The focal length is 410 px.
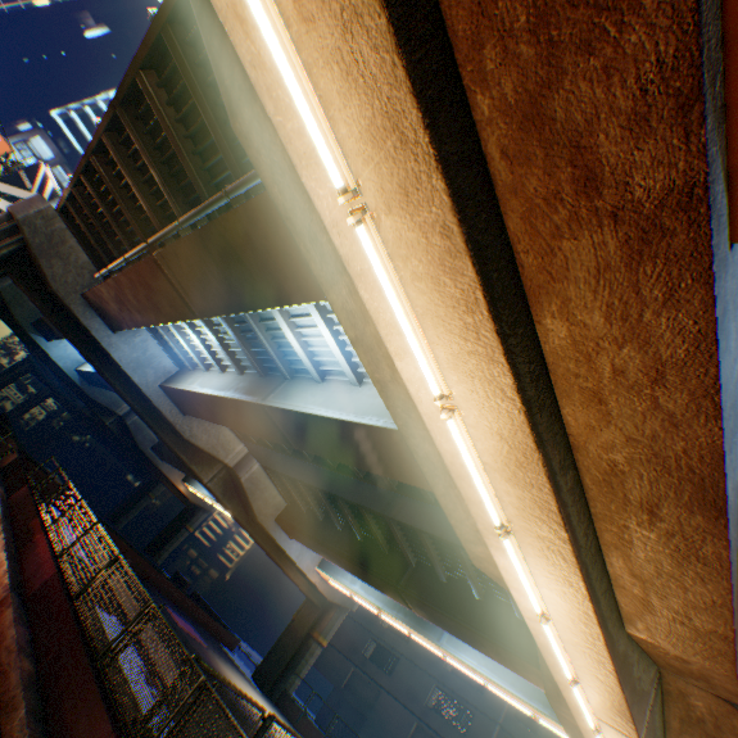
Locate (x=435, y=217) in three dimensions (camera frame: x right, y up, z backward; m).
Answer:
(0.55, 1.25, -3.46)

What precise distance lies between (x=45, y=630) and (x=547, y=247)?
11.6m

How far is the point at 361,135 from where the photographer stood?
3.38 m

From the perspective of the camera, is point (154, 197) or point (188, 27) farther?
point (154, 197)

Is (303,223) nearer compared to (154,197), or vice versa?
(303,223)

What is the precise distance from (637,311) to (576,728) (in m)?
15.2

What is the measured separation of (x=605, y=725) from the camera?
9.01 metres

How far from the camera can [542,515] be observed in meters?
5.30

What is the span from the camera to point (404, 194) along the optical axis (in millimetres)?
3491

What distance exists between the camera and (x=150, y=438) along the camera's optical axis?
44589mm

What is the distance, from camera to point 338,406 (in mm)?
11121

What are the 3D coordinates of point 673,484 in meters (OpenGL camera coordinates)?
(3.30, -1.26, -4.57)

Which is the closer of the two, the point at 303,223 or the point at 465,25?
the point at 465,25

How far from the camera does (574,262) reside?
3672mm

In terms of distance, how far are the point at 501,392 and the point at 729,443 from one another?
2.34m

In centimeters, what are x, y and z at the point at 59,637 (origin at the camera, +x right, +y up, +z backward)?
(-621, -539, -790)

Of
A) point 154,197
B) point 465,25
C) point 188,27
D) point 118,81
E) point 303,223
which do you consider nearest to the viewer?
point 465,25

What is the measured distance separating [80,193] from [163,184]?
727 cm

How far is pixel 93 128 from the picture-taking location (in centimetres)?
5175

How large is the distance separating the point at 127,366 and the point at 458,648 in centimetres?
2162

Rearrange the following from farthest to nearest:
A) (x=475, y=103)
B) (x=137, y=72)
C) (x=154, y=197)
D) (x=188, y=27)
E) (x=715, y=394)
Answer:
(x=154, y=197) > (x=137, y=72) > (x=188, y=27) > (x=715, y=394) > (x=475, y=103)

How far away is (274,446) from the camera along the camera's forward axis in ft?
71.0

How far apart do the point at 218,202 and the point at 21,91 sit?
6051 centimetres
